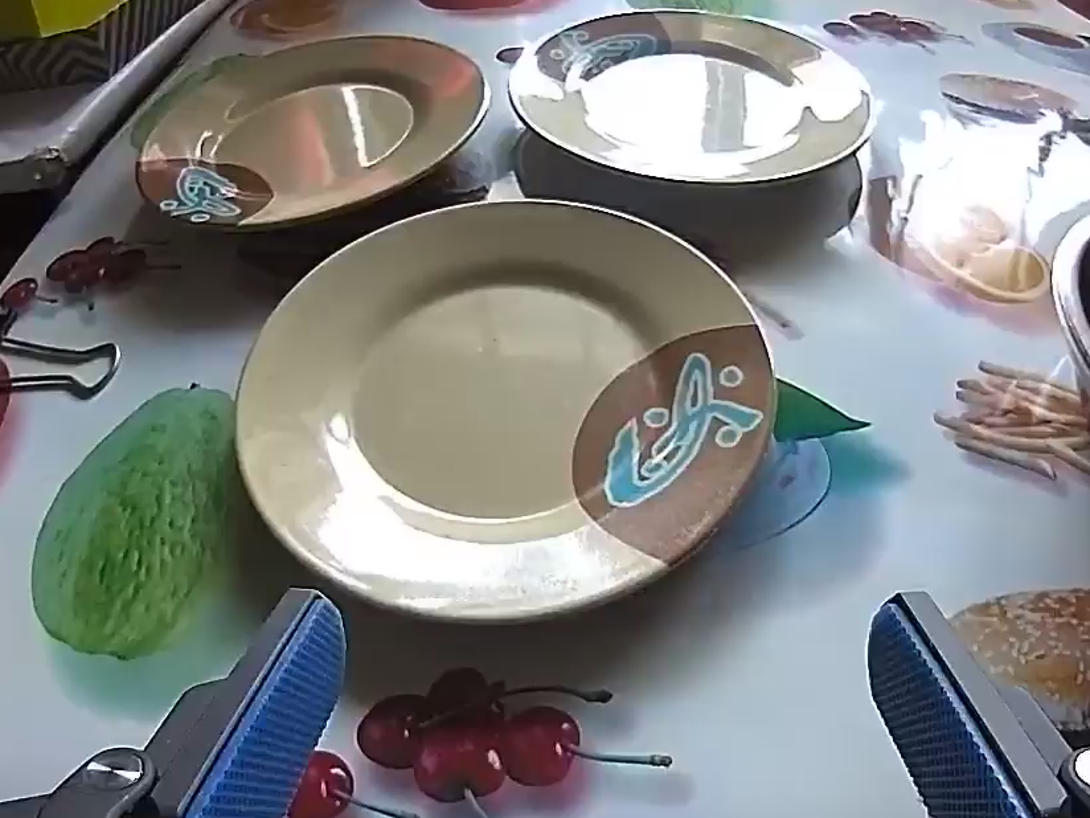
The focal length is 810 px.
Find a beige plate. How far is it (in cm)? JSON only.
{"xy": [505, 410], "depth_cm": 22.4}
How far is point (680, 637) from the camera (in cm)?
18.3
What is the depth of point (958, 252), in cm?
27.5
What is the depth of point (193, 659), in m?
0.18
